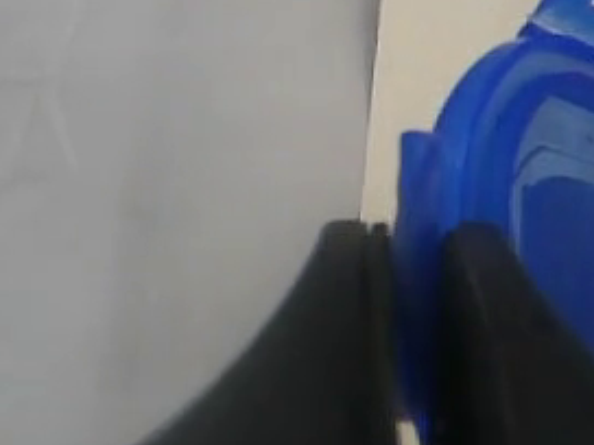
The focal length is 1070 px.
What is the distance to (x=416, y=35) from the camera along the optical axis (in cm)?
57.6

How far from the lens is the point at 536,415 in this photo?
79 mm

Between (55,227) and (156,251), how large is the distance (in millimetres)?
50

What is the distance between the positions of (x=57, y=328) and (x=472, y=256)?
0.429 metres

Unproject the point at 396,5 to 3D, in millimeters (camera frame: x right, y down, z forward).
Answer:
(55, -122, 599)

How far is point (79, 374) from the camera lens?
522mm

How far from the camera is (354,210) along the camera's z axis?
0.606 m

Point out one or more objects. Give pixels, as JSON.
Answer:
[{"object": "blue lid", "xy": [590, 234]}]

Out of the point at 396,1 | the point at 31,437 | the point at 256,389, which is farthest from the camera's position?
the point at 396,1

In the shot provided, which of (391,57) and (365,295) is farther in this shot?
(391,57)

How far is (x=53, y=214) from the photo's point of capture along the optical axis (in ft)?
1.703

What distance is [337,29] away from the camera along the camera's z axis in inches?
23.97

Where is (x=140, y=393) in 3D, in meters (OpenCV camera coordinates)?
(-0.071, 0.078, 0.536)

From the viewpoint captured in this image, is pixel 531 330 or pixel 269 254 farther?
pixel 269 254

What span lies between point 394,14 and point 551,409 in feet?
1.760

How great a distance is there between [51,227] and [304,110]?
0.496ft

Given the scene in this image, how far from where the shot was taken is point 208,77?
1.852 ft

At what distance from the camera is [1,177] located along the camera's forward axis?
50.8 centimetres
